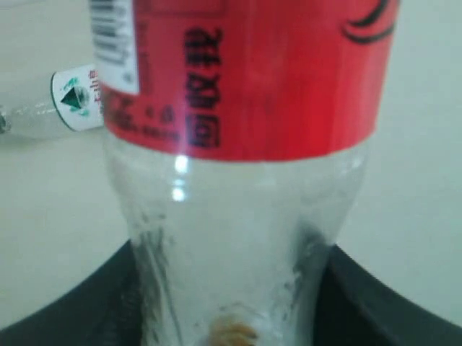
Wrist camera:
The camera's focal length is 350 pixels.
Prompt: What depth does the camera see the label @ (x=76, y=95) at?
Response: About 332 mm

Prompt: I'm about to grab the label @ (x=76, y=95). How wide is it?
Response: About 43 mm

